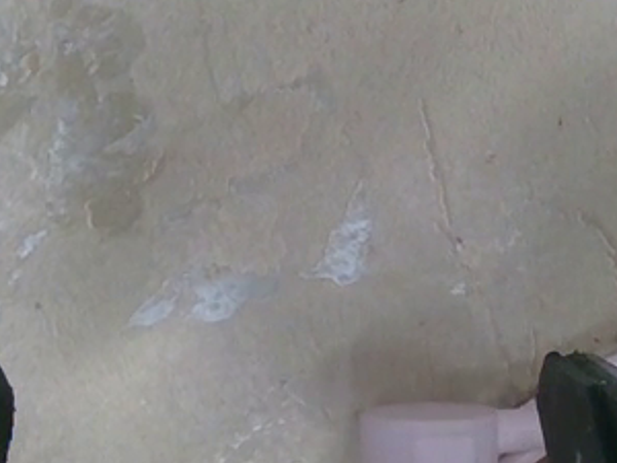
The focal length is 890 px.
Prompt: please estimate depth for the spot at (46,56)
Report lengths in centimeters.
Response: 22.3 cm

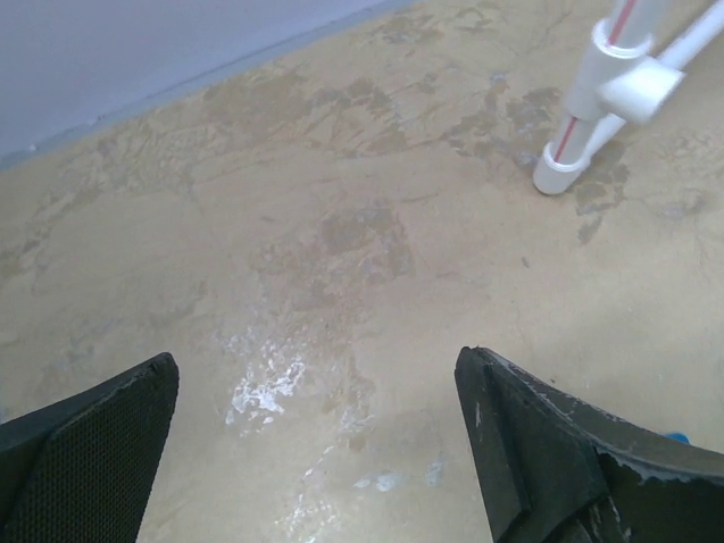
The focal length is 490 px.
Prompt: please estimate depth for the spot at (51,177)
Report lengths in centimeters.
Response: 50.5 cm

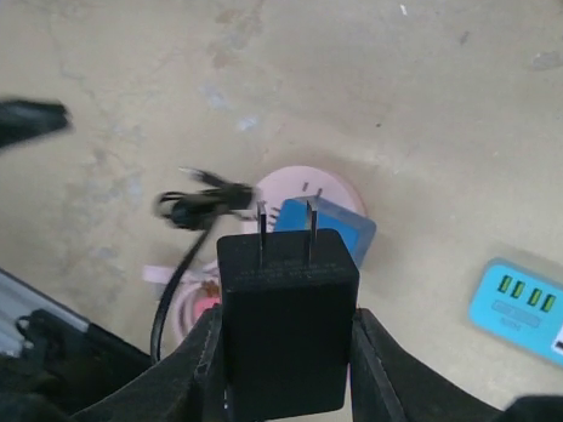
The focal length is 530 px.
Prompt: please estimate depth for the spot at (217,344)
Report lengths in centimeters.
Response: 11.1 cm

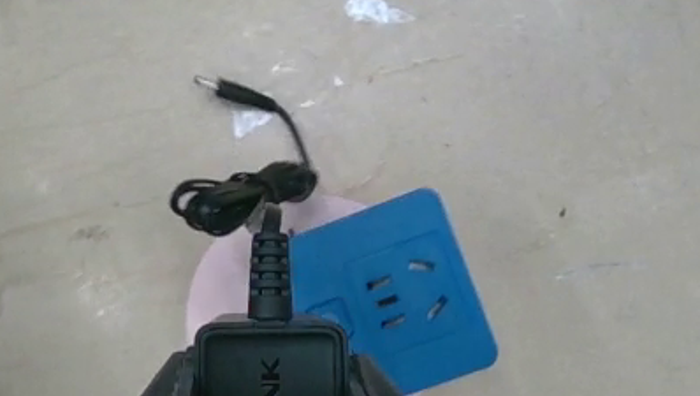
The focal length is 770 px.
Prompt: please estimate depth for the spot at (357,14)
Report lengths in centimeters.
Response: 33.5 cm

